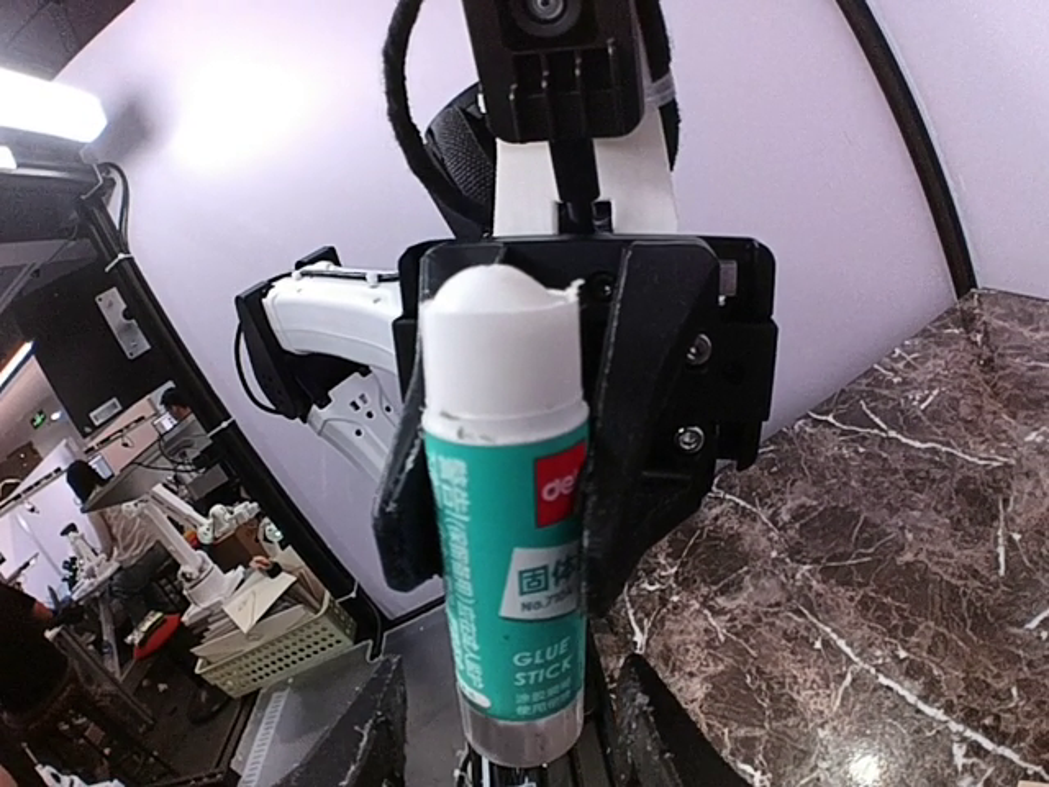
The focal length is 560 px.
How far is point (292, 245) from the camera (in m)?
0.60
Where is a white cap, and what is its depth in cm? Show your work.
Position in the image: (500, 335)
Edges: (424, 347), (579, 337)
Apparent span = √((579 - 424)² + (347 - 337)²) = 155 px
Real span ≈ 2.0 cm
Depth = focal length · real span / apparent span = 560 · 2.0 / 155 = 7.2 cm
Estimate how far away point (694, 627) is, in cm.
45.8
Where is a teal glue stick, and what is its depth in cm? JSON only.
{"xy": [504, 418], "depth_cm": 6.9}
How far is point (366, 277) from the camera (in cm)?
35.1
